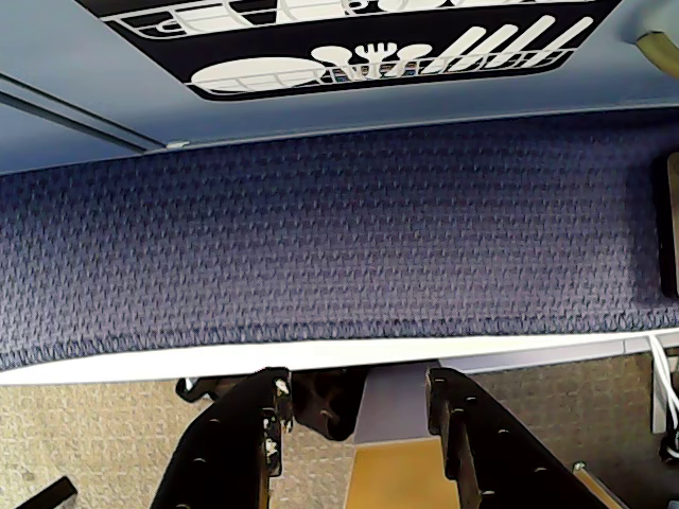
Query: does point (503, 269) exceed 50 centimetres in distance from the camera
True or false?
Result: False.
Query: What's the 3D distance point (210, 333) to point (474, 161)?
Result: ~10.9 centimetres.
Query: Find the real distance, not the image one, between point (437, 308) and point (655, 294).
Result: ~7.8 centimetres.
Query: What's the depth to point (474, 161)?
Result: ~23.3 centimetres.
